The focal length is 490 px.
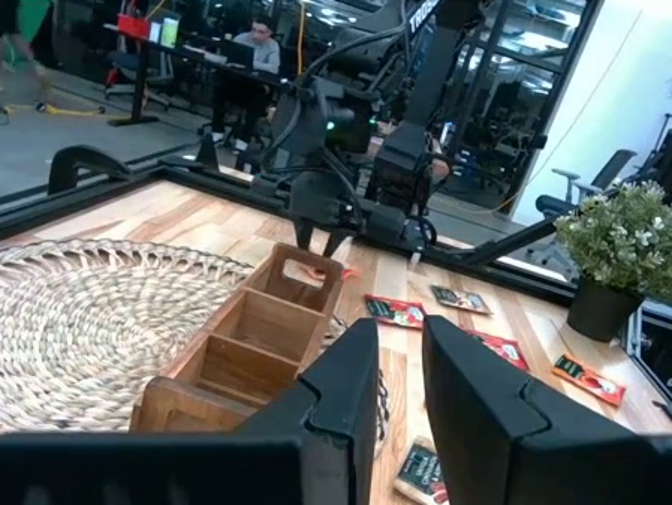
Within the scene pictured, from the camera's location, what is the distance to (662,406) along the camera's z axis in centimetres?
53.0

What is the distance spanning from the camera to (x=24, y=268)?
0.426 m

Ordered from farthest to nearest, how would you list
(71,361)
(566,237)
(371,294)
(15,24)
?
(15,24)
(566,237)
(371,294)
(71,361)

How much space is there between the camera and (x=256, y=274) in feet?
1.376

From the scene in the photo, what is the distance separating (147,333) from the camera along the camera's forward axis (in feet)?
1.279

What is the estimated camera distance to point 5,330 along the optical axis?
0.349m

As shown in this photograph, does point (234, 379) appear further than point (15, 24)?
No

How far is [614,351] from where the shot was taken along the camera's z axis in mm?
644

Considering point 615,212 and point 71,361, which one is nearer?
point 71,361

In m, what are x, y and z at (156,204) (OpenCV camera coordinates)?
(-0.242, -0.065, 0.668)

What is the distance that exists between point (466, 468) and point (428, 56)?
65.5 centimetres

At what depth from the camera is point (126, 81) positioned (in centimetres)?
465.5

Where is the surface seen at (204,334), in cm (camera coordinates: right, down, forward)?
(-8.6, 5.4, 32.2)

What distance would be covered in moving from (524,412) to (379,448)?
308mm

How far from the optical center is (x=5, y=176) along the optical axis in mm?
2976

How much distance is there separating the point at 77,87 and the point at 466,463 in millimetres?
5796

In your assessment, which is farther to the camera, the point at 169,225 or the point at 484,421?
the point at 169,225

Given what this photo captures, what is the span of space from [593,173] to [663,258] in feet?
14.873

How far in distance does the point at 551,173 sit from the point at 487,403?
4.974m

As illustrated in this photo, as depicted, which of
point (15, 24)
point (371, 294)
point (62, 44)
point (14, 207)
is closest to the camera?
point (14, 207)

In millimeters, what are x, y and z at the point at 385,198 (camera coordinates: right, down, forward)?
(75, -81, 730)

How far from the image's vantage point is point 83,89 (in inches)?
195.82

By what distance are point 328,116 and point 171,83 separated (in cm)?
479.1
